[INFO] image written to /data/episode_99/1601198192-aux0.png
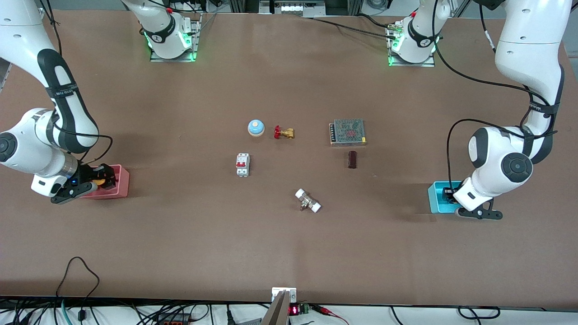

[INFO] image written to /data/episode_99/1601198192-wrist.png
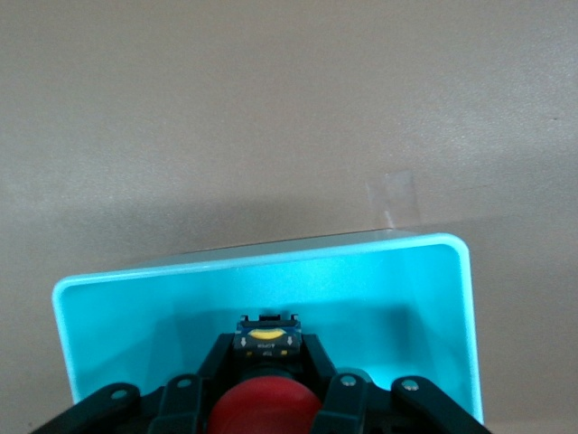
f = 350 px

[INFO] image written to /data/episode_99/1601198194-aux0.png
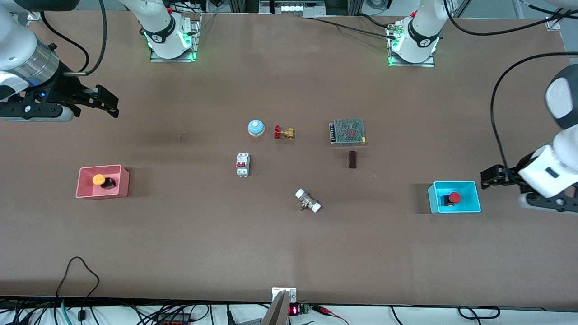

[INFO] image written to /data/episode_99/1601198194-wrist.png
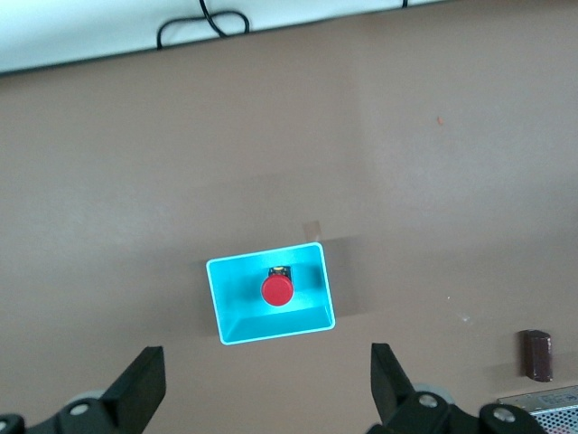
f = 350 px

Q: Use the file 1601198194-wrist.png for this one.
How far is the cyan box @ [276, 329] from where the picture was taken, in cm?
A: About 44.7 centimeters.
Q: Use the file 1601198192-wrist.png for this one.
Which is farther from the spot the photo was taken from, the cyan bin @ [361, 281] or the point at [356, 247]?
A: The cyan bin @ [361, 281] is more distant.
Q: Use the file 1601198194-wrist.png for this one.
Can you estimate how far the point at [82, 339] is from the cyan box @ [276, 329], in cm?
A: I'd say 29.7 centimeters.
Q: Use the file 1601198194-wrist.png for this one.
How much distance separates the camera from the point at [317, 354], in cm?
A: Its depth is about 49.6 centimeters.
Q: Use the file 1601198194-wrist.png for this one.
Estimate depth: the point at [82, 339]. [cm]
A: About 51.0 centimeters.
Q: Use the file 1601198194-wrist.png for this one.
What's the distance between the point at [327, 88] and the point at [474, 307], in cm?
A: It comes to 36.3 centimeters.
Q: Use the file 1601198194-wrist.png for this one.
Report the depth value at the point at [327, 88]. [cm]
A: 47.7 centimeters from the camera.
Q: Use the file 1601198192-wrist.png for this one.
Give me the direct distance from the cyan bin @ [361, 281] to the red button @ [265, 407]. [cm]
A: 9.1 centimeters
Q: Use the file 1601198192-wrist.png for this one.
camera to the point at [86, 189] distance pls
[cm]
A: I'd estimate 19.1 centimeters.
